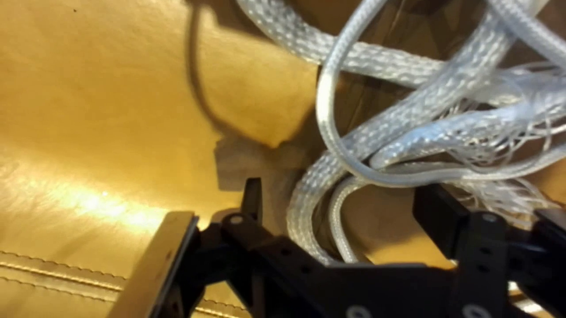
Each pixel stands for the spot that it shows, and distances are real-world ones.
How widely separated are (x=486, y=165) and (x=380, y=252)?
74 millimetres

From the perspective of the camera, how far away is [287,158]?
0.545ft

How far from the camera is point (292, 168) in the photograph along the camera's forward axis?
168mm

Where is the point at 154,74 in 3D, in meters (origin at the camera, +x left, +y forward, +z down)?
(0.060, 0.153, -0.040)

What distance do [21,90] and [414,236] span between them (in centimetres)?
21.8

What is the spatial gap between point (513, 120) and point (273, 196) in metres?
0.115

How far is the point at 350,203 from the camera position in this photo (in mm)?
176

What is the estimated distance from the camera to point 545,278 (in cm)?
10.8

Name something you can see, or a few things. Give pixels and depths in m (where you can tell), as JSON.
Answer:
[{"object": "tan leather chair seat", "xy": [110, 110], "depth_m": 0.162}, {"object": "thinner white cord", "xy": [338, 221]}, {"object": "thick braided rope", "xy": [305, 198]}]

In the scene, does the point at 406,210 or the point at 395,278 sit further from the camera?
the point at 406,210

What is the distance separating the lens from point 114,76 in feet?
0.509

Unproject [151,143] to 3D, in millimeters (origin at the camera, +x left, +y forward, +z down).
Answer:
(68, 168, -8)

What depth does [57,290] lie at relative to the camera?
0.177 metres

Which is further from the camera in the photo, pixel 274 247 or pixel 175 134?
pixel 175 134

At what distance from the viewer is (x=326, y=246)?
0.187 metres

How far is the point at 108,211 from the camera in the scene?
0.591ft

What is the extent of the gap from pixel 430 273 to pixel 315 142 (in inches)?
3.35

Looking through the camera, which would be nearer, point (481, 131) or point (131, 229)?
point (481, 131)
